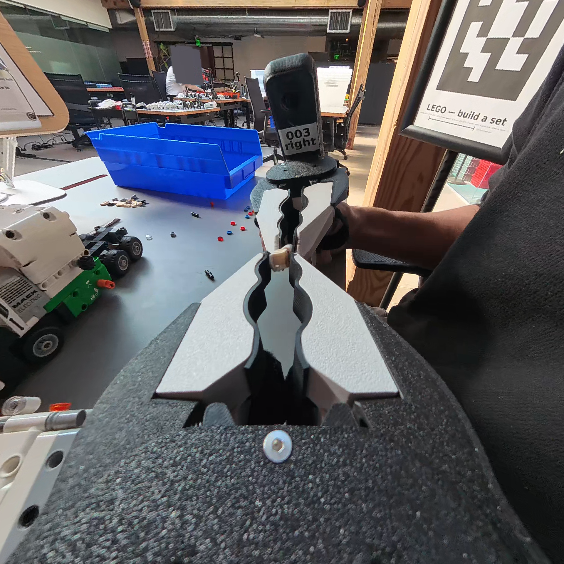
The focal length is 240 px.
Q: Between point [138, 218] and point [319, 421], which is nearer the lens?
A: Point [319, 421], it seems.
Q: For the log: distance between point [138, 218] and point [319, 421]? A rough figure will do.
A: Roughly 42 centimeters.
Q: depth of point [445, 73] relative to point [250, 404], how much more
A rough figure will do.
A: Point [445, 73] is 30 centimeters farther back.
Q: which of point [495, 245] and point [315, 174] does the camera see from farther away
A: Point [315, 174] is further.
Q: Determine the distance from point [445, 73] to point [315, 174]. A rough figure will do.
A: Roughly 49 centimeters.
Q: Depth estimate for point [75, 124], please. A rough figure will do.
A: Close to 321 centimeters.
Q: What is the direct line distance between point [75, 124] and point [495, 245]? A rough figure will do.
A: I get 473 centimeters.
